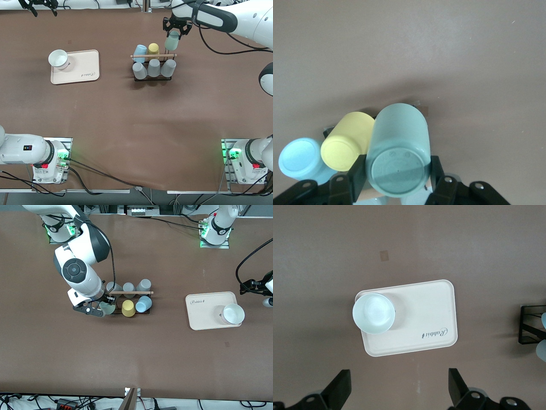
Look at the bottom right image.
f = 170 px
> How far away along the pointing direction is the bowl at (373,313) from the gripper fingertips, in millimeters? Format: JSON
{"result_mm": 347}
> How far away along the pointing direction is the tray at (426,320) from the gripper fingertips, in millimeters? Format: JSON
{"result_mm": 372}
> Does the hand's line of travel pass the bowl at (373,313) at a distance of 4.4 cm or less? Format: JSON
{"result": false}
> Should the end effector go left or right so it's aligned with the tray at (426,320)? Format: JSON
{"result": "right"}
